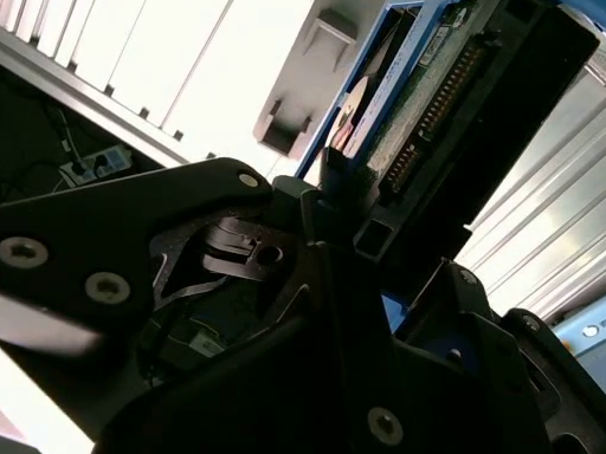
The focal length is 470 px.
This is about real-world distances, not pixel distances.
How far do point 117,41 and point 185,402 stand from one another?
0.474 metres

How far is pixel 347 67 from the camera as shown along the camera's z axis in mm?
434

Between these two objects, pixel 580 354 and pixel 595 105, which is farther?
pixel 580 354

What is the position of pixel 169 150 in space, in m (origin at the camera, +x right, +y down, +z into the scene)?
(-0.142, -0.082, 0.512)

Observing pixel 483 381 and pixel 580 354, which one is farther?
pixel 580 354

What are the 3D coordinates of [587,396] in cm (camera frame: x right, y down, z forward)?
(6.4, 3.8, 10.0)

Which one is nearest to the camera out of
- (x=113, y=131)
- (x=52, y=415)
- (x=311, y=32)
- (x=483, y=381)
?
(x=52, y=415)

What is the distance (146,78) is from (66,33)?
0.081 m

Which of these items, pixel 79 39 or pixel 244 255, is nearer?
pixel 244 255

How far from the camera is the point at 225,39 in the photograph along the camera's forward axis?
44.8cm

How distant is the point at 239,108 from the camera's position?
18.91 inches

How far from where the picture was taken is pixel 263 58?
1.485 ft

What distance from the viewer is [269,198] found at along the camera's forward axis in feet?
0.373

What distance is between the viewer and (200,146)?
19.97 inches

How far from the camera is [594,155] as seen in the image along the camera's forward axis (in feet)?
1.504

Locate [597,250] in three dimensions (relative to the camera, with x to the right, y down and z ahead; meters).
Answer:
(0.336, 0.026, 0.512)

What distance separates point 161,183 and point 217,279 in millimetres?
27

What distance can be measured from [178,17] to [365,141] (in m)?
0.358

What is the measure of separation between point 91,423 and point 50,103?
1.560 meters

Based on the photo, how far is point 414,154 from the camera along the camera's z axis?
0.400ft

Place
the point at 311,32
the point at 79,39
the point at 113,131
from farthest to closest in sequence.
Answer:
the point at 113,131
the point at 79,39
the point at 311,32

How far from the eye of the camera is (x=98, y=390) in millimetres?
70

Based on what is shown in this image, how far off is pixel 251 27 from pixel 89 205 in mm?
399
